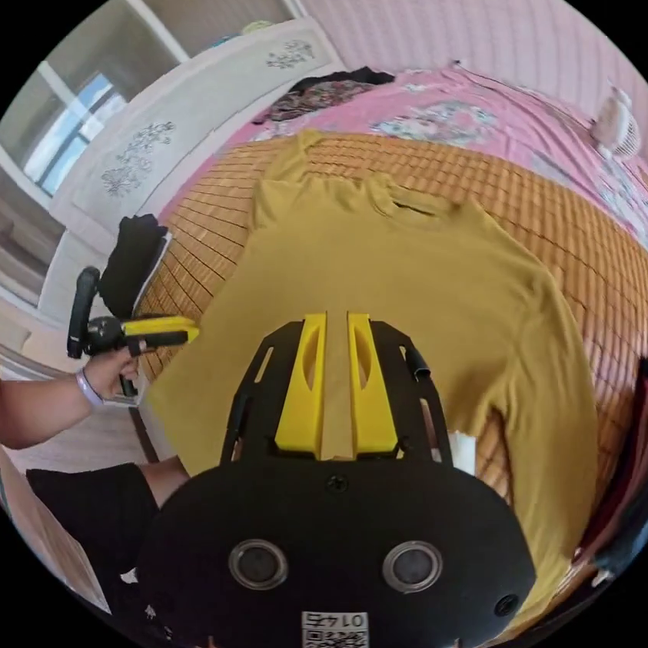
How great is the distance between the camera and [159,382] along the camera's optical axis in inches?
15.83

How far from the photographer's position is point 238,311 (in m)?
0.37

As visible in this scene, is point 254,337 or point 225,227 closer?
point 254,337

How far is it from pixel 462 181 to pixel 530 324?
0.932 ft

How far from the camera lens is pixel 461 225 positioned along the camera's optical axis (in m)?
0.27

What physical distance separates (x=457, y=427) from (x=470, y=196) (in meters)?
0.37

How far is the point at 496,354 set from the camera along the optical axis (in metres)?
0.21

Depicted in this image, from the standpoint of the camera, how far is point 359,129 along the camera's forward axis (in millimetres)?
467

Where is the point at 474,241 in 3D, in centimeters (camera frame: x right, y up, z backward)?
(22.4, 12.1, -25.8)

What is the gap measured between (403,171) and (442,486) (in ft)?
1.59

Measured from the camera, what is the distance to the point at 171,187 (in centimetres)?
80.7

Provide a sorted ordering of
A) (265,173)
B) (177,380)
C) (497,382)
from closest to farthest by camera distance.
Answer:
1. (497,382)
2. (177,380)
3. (265,173)

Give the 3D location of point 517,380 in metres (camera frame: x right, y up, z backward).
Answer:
(0.230, -0.071, -0.188)

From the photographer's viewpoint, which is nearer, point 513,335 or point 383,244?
point 513,335

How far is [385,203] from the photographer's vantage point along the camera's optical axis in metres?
0.34

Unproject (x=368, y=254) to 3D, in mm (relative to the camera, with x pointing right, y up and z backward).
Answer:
(68, 106, -314)

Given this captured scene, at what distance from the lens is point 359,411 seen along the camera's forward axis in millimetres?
68

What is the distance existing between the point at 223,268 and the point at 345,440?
402 mm

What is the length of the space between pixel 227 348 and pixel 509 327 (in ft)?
1.40

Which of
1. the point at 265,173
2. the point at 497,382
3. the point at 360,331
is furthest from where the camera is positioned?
the point at 265,173

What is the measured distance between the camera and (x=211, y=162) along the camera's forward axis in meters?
0.80

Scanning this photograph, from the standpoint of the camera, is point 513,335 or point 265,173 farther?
point 265,173

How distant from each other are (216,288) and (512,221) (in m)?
0.56
